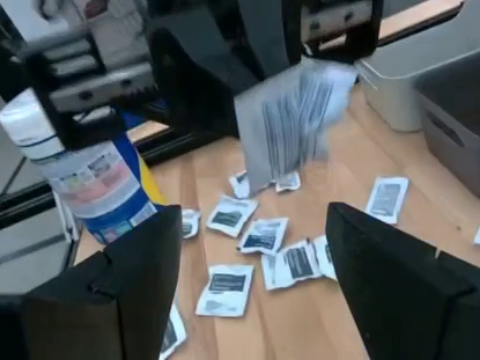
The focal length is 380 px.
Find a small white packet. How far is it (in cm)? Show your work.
Position in the image: (223, 298)
Edge pixels: (222, 316), (225, 265)
Apparent size = sqrt((225 - 222)^2 + (316 - 265)^2) = 51 px
True size ≈ 5.3 cm
Distance from the camera = focal length * true size / apparent size = 380 * 5.3 / 51 = 39.5 cm
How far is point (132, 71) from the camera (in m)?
0.185
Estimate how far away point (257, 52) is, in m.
0.157
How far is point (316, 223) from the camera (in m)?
0.393
